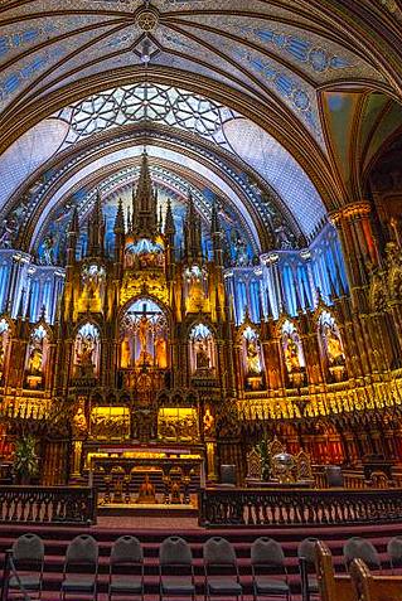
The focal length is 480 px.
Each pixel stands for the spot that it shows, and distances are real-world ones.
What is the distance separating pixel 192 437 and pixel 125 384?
379 centimetres

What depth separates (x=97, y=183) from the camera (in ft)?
91.6

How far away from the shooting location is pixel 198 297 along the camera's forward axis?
24.5 m

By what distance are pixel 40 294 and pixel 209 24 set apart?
49.3 ft

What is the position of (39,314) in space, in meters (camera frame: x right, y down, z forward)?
(-8.26, 0.57, 23.79)

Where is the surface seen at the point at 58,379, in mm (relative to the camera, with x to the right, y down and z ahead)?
(-6692, 3492, 22202)

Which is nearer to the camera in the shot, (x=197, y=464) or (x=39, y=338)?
(x=197, y=464)

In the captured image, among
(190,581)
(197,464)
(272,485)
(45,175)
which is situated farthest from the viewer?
(45,175)

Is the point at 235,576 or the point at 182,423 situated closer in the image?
the point at 235,576

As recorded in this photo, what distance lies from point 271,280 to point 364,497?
15.1 metres

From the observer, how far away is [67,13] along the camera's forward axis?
668 inches

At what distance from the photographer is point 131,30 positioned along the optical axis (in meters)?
19.7

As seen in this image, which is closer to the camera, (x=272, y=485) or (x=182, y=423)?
(x=272, y=485)

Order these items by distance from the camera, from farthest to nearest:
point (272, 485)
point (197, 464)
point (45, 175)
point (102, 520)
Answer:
point (45, 175)
point (197, 464)
point (272, 485)
point (102, 520)

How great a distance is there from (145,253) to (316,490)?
16.7m

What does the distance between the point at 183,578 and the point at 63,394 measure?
16121 millimetres

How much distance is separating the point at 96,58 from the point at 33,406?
1592cm

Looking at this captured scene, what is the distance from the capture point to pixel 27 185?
24.3 m

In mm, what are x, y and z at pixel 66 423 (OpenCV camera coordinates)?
(-6018, 5196, 21288)

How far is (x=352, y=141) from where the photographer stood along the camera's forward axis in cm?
2032

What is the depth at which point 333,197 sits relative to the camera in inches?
820

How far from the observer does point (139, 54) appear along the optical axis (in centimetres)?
2126

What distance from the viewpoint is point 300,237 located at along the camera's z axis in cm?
2483
